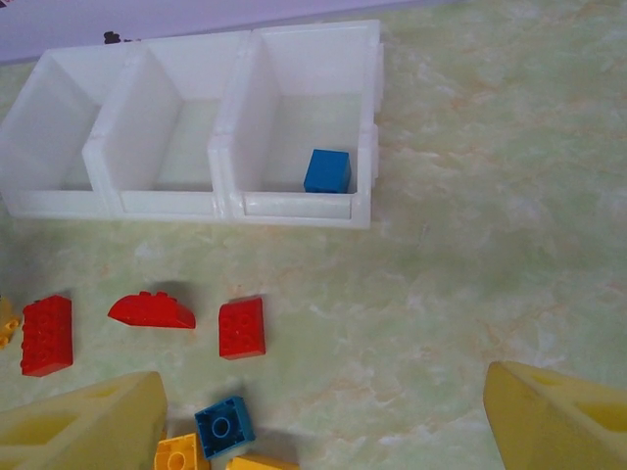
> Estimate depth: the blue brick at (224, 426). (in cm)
27.6cm.
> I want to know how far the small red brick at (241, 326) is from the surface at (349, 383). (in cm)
9.3cm.
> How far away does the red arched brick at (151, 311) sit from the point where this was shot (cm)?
30.6cm.
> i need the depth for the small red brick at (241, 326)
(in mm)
298mm.
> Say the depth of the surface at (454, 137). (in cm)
36.1cm.
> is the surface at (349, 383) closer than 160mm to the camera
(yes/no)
No.
